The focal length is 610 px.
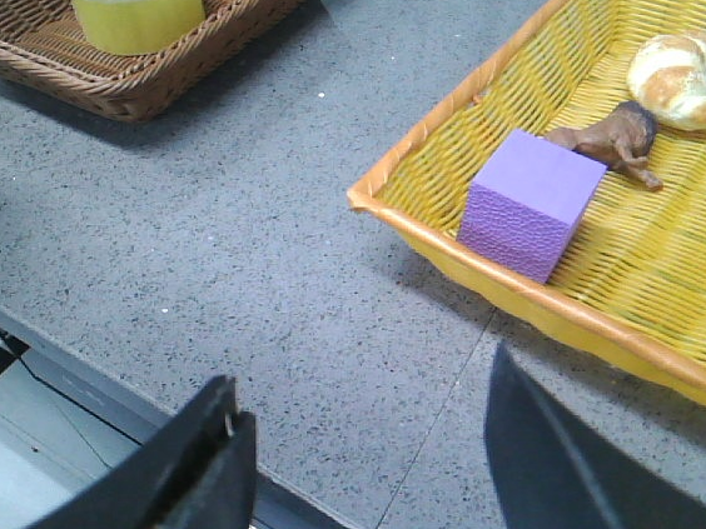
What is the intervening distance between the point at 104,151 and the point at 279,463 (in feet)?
0.958

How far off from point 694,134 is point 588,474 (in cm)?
47.2

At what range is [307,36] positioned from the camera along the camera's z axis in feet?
1.906

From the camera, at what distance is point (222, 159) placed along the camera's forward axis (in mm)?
473

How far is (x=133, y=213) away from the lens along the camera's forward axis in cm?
43.8

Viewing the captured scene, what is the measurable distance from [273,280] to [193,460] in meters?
0.315

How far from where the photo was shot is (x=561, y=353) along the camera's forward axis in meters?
0.360

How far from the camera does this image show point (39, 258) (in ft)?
1.354

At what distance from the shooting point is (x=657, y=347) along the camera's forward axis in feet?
0.915

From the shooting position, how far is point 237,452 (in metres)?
0.103

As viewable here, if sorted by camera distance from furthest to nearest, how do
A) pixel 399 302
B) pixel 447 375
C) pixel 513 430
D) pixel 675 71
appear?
pixel 675 71, pixel 399 302, pixel 447 375, pixel 513 430

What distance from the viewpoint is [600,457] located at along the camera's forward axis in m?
0.081

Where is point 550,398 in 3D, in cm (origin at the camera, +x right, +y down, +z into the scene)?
(3.1, 2.1, 9.8)

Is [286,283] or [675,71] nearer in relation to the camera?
[286,283]

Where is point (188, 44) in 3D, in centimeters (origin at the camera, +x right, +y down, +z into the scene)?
(-12.2, -16.4, 45.6)

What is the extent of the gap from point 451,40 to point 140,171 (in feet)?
1.017

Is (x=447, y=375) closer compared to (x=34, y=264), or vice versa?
(x=447, y=375)

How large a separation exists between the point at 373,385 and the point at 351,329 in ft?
0.131

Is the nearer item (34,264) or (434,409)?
(434,409)

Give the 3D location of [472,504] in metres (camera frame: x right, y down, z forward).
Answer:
(0.059, 0.118, 0.308)

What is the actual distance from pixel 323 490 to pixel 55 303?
20.7 centimetres

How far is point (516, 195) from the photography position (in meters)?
0.338

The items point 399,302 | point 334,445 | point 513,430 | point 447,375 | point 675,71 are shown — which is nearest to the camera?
point 513,430
